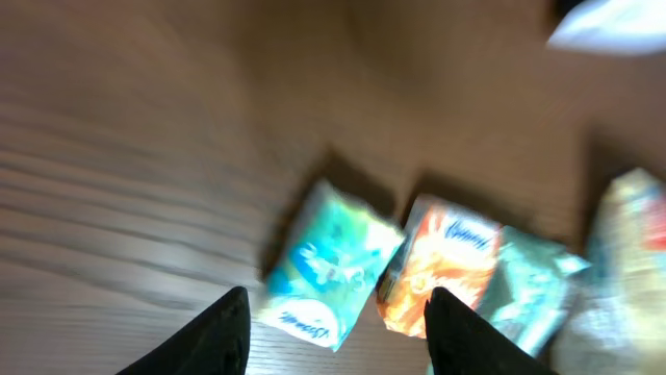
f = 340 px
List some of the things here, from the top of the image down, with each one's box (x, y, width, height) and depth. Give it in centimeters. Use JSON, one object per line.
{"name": "white object", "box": [548, 0, 118, 55], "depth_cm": 17.4}
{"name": "clear plastic snack bag", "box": [553, 170, 113, 205], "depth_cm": 21.6}
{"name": "teal snack packet", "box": [257, 181, 147, 170], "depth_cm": 16.7}
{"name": "orange snack packet", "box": [378, 196, 124, 143], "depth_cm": 18.3}
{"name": "teal snack packet", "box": [477, 226, 112, 130], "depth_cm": 19.8}

